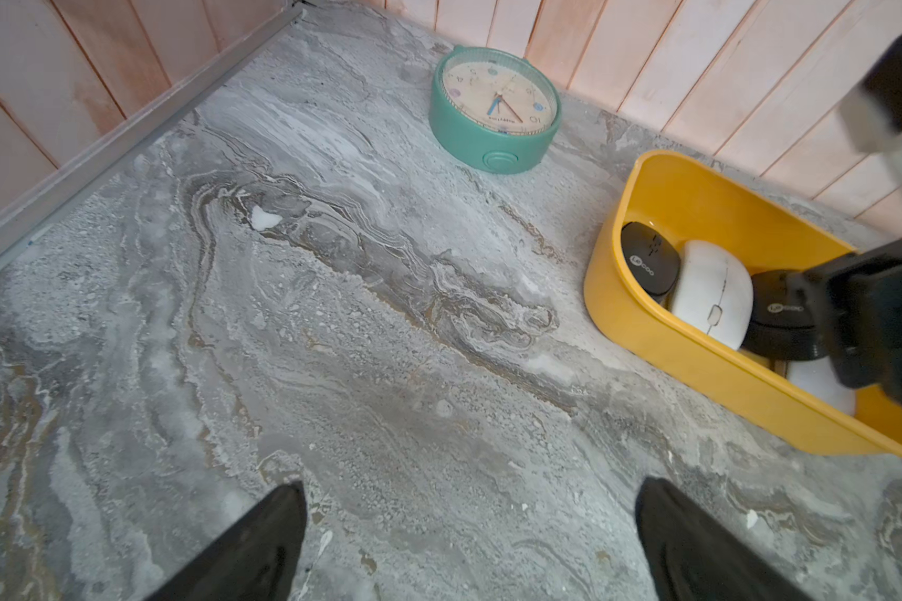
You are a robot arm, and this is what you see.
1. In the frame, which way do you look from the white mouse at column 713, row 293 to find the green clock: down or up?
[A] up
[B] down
A
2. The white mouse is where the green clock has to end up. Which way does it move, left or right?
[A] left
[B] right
B
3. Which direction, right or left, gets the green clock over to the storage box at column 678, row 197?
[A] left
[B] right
B
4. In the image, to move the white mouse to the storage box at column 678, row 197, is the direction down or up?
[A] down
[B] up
B
